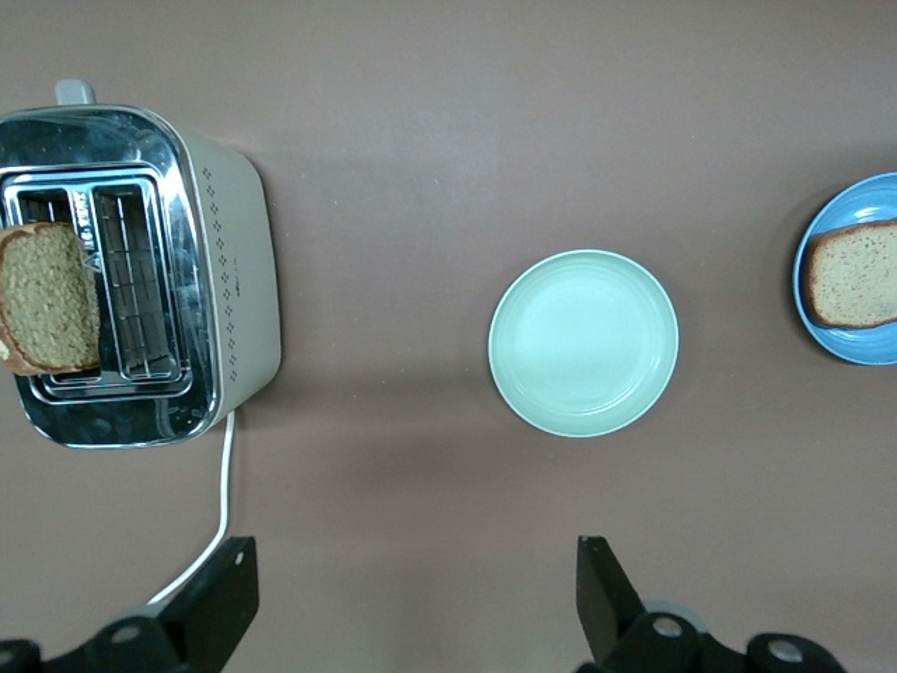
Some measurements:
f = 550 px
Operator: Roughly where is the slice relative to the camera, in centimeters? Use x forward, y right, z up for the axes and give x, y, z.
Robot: (38.0, -28.5, 3.3)
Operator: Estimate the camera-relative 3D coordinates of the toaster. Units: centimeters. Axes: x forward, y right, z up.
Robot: (45.7, -17.9, 5.2)
